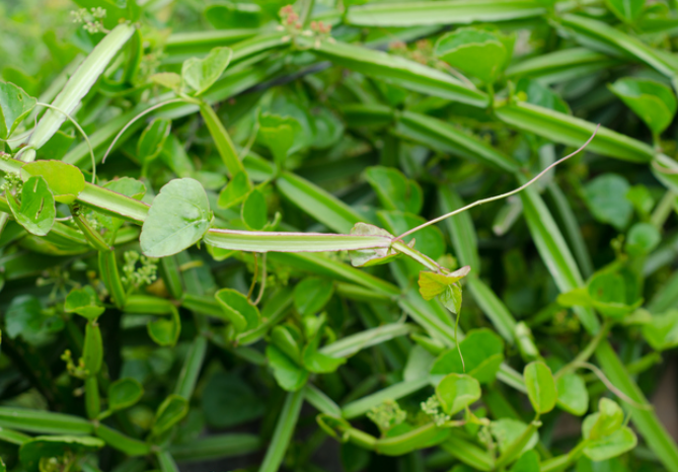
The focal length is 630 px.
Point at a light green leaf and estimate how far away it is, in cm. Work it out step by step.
Pixel: (175, 219)
Opposite edges: (149, 256), (200, 184)
Apparent span = sqrt((200 - 149)^2 + (256 - 184)^2) = 88 px
Real span ≈ 4.2 cm
Depth = focal length * real span / apparent span = 630 * 4.2 / 88 = 30.1 cm
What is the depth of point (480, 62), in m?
0.422
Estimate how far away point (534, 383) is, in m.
0.391
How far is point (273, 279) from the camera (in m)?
0.423
